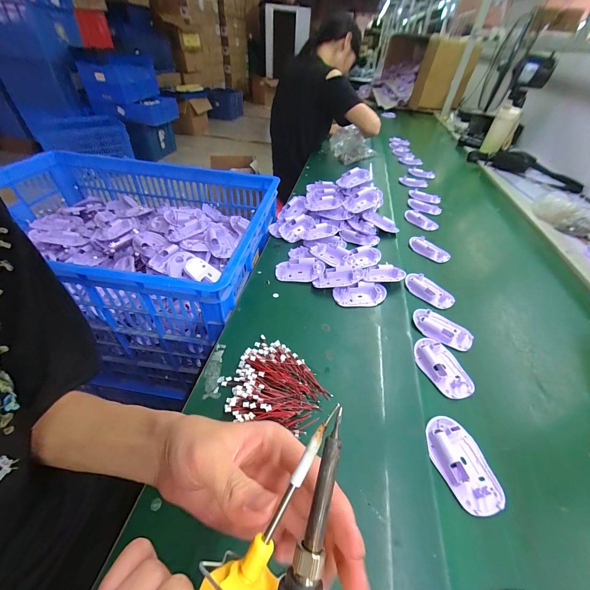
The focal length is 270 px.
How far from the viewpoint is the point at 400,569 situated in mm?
243

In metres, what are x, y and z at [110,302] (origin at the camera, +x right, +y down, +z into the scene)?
(-0.323, 0.012, 0.468)

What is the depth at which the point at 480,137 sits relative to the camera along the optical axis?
118.2cm

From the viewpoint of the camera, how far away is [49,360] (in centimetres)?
27.4

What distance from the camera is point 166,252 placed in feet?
1.774

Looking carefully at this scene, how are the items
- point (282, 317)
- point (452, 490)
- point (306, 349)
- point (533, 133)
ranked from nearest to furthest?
point (452, 490), point (306, 349), point (282, 317), point (533, 133)

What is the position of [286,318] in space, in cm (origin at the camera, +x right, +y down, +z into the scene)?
(-1.4, 4.1, 45.8)

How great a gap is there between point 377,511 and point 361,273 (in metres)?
0.350

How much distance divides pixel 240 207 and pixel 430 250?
0.512 metres

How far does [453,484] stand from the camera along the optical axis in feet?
0.963

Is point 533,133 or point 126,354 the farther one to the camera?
point 533,133

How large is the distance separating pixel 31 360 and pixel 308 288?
15.10 inches

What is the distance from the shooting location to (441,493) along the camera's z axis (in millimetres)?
286

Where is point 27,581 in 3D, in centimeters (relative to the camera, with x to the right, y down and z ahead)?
(-25.7, 27.5, 25.7)

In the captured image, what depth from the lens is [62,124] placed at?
2.024m

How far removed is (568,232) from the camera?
0.685m

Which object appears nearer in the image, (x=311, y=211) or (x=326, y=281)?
(x=326, y=281)

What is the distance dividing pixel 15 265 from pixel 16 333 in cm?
6.3

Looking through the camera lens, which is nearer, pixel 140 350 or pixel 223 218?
pixel 140 350

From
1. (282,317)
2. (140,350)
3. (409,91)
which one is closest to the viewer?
(282,317)

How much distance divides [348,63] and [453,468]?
1.299m

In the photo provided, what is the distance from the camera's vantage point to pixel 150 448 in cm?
21.0

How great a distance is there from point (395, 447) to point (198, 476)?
0.245m
